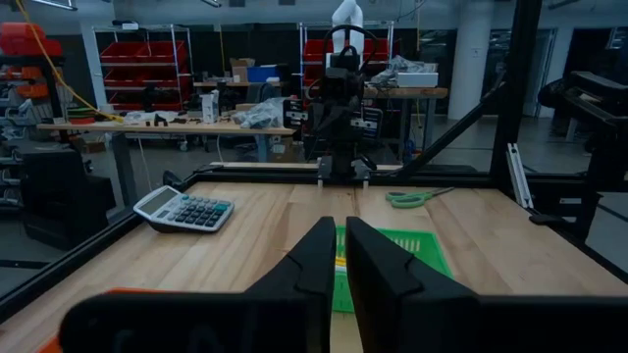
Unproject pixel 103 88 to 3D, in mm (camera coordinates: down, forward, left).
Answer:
(-1356, 4706, 3177)

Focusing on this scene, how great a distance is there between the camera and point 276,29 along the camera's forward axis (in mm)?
4668

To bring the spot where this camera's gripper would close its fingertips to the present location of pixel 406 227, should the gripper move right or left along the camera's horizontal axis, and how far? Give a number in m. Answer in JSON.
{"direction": "right", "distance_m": 0.147}

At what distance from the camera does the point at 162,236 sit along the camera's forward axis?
1.715ft

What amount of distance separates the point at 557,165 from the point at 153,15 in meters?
5.610

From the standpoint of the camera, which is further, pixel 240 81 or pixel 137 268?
pixel 240 81

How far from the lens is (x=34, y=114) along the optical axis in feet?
7.459

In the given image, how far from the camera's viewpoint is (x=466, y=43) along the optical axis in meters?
4.691

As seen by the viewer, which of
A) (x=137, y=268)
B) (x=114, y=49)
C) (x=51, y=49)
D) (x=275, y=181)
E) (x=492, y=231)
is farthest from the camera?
(x=114, y=49)

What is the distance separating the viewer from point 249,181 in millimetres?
790

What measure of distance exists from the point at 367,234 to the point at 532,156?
438.3 centimetres

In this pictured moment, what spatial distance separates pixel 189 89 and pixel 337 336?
5.107 m

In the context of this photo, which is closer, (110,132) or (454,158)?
(110,132)

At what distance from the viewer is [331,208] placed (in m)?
0.632

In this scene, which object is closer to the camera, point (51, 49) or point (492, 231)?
point (492, 231)

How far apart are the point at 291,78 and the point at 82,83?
3124mm

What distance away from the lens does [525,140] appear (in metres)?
4.471

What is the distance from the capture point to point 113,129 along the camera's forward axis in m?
2.146

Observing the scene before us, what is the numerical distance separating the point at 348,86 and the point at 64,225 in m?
2.246

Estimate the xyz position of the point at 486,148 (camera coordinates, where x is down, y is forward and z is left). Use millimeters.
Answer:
(-396, 4064, -2189)

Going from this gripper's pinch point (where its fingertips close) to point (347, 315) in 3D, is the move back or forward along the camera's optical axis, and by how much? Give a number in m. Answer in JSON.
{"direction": "forward", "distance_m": 0.239}

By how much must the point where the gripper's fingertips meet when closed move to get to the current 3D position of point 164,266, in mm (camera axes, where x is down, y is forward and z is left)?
(102, 331, 222)

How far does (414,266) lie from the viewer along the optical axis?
70mm

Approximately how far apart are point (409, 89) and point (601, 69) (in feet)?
14.075

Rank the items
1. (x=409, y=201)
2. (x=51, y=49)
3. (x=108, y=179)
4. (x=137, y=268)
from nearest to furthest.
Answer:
1. (x=137, y=268)
2. (x=409, y=201)
3. (x=108, y=179)
4. (x=51, y=49)

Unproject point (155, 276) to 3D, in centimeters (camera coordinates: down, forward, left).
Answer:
(12.8, 41.8, 21.2)

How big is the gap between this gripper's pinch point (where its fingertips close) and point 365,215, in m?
0.501
